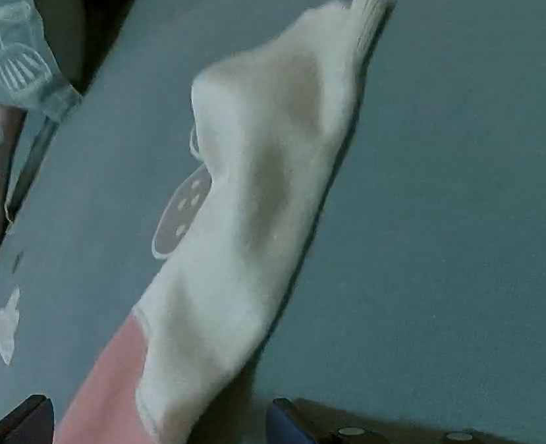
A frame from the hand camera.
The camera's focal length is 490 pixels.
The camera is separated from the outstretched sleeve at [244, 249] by 7.1 inches.
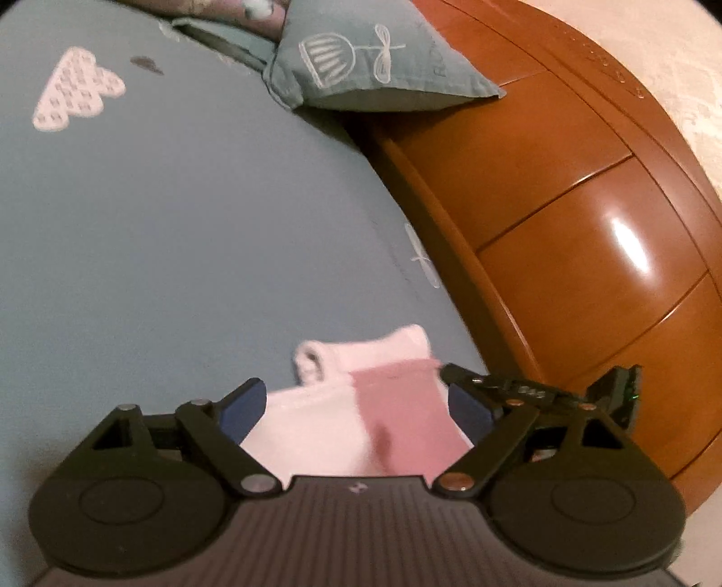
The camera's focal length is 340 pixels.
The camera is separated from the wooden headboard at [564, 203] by 17.2 inches.
